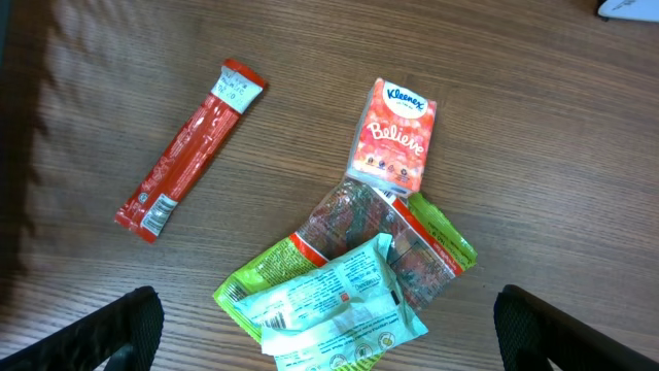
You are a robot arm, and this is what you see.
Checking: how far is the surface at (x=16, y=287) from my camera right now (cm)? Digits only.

25.3

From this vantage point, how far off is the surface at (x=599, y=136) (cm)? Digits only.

29.8

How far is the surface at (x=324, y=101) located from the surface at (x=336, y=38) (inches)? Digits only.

1.9

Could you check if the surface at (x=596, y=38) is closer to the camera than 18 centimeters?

no

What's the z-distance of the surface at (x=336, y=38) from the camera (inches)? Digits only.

10.3

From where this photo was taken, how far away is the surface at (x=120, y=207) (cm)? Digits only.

25.5

